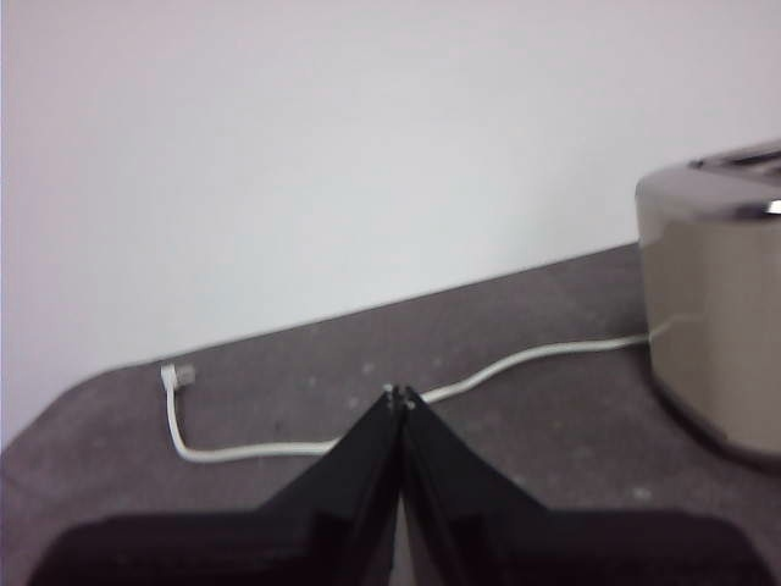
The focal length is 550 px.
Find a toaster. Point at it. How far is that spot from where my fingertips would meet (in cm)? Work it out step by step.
Where the fingertips would meet: at (399, 405), depth ≈ 13.3 cm
Toaster: at (709, 213), depth ≈ 31.0 cm
Ahead = object depth − fingertip depth = 31.0 − 13.3 = 17.7 cm
Right of the fingertips ≈ 17.2 cm
Down from the fingertips ≈ -7.2 cm
Total distance = √(ahead² + right² + down²) = √(17.7² + 17.2² + (-7.2)²) = 25.7 cm
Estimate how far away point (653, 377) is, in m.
0.478
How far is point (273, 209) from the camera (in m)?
0.746
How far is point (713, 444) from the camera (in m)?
0.386
